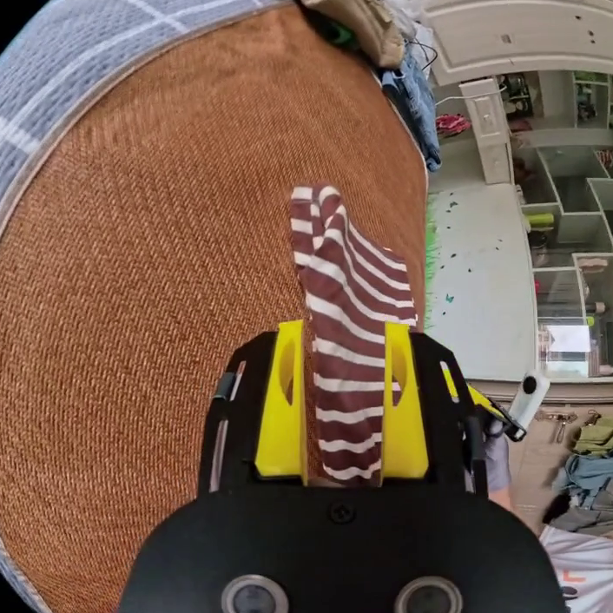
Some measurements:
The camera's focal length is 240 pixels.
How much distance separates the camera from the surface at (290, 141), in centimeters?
34.5 centimeters
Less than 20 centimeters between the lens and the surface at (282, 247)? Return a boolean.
false
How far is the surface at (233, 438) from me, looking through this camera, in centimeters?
6.9 centimeters
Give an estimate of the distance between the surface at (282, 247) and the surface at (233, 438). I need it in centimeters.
28.8 centimeters
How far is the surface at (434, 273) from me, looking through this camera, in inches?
81.0 inches
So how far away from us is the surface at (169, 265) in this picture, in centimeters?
21.8 centimeters
